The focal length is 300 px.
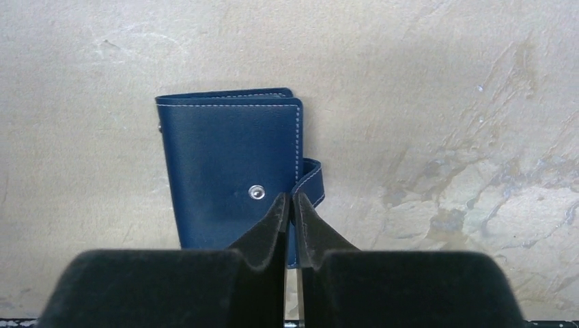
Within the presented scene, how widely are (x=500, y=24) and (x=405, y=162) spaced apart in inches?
3.64

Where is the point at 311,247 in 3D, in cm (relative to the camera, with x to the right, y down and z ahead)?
(0.4, 2.1, 8.0)

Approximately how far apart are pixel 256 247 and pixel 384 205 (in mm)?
135

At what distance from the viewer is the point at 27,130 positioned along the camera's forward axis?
0.165 metres

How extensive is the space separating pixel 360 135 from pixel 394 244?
8.4cm

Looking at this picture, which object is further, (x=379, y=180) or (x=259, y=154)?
(x=379, y=180)

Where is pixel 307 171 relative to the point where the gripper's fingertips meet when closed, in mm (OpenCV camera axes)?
(9, -13, 31)

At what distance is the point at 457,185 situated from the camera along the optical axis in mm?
195

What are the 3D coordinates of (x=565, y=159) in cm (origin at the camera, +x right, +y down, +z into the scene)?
(17.9, -0.6, 19.5)

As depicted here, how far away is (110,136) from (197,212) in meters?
0.066

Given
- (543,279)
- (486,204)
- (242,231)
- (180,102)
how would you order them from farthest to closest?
(543,279), (486,204), (242,231), (180,102)

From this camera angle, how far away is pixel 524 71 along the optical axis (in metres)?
0.174

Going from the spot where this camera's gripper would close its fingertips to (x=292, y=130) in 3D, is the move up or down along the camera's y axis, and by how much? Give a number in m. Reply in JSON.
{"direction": "up", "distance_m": 0.036}

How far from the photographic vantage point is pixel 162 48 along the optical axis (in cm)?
15.7

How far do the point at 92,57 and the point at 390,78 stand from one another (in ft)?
0.536

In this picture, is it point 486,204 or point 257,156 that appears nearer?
point 257,156

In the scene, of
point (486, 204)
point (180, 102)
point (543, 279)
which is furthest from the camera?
point (543, 279)

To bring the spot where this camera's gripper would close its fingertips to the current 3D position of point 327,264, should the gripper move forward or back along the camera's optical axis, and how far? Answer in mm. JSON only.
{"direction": "back", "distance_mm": 114}

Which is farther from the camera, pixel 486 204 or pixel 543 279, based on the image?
pixel 543 279

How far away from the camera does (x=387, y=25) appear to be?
0.528 ft

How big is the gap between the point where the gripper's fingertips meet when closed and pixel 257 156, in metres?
0.033

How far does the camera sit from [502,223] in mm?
207

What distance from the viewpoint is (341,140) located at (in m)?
0.180

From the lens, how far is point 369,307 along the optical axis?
0.100 feet

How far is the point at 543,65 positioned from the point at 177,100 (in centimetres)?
21.0

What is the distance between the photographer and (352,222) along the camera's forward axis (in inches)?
7.83

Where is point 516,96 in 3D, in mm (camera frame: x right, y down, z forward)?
(135, -44, 178)
